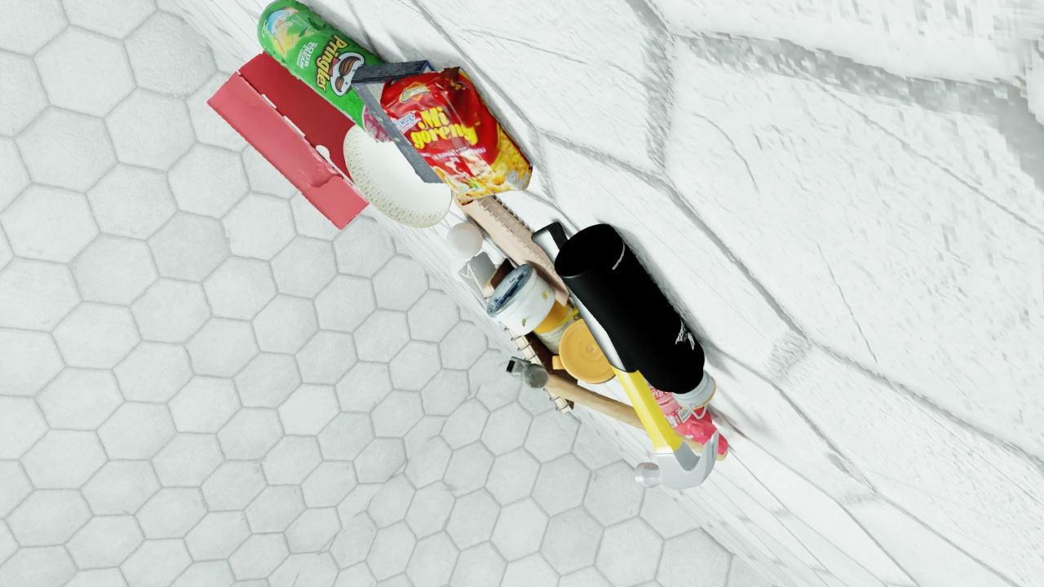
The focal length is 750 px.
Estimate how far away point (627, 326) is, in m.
0.657
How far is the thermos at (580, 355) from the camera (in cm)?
97.3
